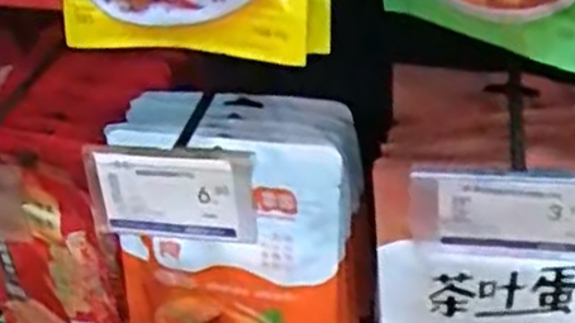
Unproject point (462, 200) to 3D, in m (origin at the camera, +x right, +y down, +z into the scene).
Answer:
(0.070, 0.016, 0.351)

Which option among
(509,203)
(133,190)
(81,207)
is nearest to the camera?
(509,203)

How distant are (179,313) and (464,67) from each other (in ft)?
0.69

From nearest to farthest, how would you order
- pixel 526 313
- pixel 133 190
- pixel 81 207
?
pixel 133 190
pixel 526 313
pixel 81 207

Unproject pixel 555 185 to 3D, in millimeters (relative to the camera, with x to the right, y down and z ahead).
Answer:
(101, 9, 337)

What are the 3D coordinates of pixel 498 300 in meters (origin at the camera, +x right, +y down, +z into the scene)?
(0.102, 0.068, 0.427)

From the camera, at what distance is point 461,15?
15.33 inches

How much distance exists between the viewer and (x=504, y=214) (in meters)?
0.35

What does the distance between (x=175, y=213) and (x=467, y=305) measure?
0.15 m

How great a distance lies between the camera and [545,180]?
1.104ft

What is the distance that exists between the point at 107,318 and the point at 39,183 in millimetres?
98

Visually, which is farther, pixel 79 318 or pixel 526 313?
pixel 79 318

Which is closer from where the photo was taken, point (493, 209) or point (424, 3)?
point (493, 209)

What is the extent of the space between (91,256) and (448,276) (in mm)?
200

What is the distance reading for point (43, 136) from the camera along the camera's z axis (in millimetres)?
505

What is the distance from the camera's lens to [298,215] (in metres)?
0.45

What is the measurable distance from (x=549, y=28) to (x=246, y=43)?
12.7 centimetres

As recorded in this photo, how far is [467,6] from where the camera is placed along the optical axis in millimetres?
383

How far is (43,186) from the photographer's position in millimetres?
465

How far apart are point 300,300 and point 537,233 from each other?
0.15 metres

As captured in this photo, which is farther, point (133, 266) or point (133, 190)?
point (133, 266)

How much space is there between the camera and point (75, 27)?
406 mm

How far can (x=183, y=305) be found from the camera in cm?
49.3
